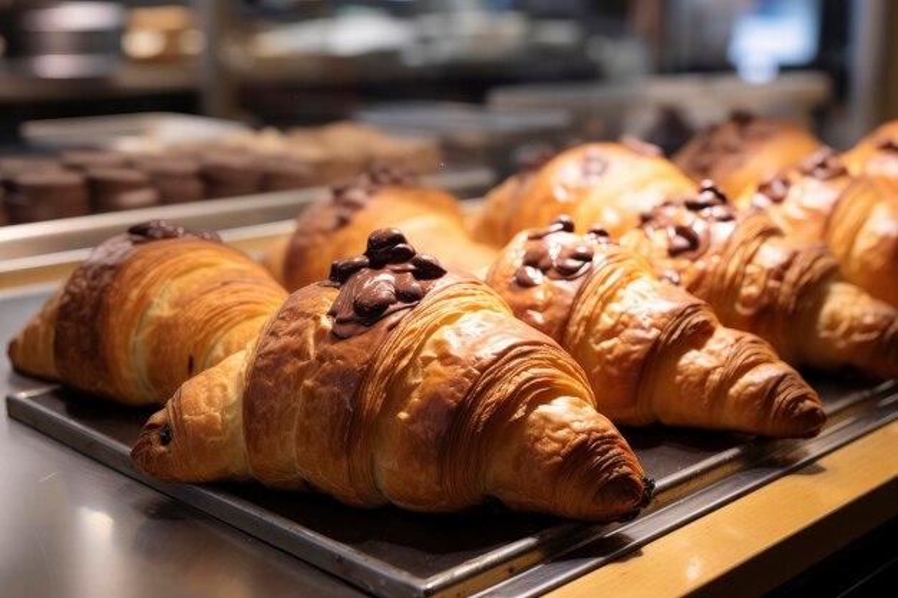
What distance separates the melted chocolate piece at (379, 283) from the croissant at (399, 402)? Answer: 41 mm.
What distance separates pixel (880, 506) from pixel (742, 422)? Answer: 53 mm.
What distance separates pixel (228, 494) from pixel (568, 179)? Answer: 263 mm.
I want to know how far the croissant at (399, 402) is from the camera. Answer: 549 mm.
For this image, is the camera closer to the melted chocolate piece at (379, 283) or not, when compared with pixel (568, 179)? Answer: Yes.
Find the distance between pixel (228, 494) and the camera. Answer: 572 mm.
